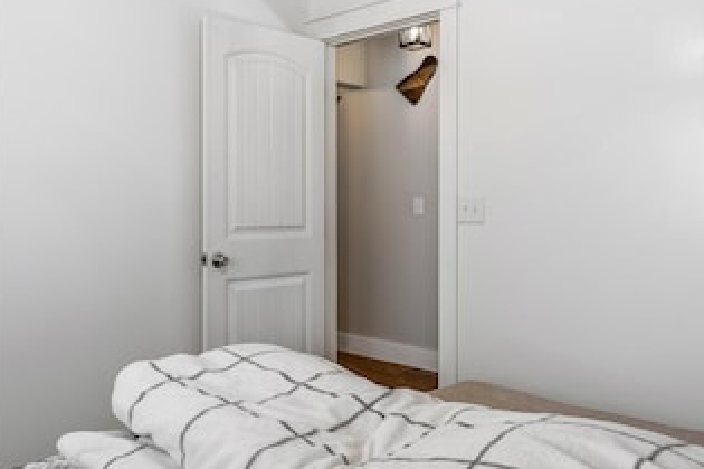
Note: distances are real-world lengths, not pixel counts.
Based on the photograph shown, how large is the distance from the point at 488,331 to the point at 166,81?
1743 millimetres

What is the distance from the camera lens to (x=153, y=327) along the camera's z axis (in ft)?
8.85

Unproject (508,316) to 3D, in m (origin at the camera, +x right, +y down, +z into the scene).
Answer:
(0.62, 0.32, 2.64)

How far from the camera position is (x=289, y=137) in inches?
120

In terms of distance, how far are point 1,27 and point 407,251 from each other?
2.95m

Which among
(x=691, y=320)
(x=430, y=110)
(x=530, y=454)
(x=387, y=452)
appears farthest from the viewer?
(x=430, y=110)

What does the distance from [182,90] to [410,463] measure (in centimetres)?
225

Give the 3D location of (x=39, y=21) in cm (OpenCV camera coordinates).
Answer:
(-120, -82, 230)

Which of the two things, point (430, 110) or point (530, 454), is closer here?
point (530, 454)

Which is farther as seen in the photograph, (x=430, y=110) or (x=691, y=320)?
(x=430, y=110)

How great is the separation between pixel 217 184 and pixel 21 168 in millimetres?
801

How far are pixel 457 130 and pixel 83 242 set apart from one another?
5.33 feet

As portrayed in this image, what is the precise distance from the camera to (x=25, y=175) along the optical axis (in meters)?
2.29

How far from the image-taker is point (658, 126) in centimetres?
223

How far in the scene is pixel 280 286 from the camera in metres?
3.05

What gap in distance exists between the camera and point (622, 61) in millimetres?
2288

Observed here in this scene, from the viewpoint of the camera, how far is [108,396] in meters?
2.58

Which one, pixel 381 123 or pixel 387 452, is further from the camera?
pixel 381 123

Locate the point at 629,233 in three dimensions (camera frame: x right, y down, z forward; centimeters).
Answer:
(97, -1, 231)

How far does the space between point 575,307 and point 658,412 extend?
17.0 inches

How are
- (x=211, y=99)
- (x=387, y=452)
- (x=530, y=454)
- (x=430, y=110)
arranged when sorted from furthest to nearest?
(x=430, y=110), (x=211, y=99), (x=387, y=452), (x=530, y=454)

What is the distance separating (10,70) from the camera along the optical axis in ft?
7.31

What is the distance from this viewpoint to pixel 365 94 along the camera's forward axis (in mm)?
4651
